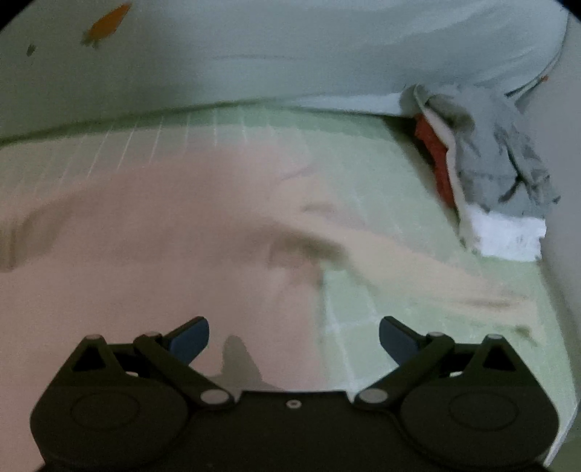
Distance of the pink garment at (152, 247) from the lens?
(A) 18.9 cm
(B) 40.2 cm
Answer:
(A) 18.9 cm
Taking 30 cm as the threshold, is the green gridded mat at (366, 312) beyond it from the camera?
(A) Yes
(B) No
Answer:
(B) No
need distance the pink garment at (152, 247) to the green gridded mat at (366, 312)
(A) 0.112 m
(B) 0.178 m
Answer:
(B) 0.178 m
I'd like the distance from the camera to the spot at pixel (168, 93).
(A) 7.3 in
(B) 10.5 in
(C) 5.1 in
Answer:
(B) 10.5 in
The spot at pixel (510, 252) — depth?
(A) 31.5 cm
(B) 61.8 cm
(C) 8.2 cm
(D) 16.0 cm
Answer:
(A) 31.5 cm
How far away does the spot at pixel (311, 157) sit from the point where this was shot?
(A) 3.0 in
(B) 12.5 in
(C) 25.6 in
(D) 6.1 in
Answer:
(B) 12.5 in
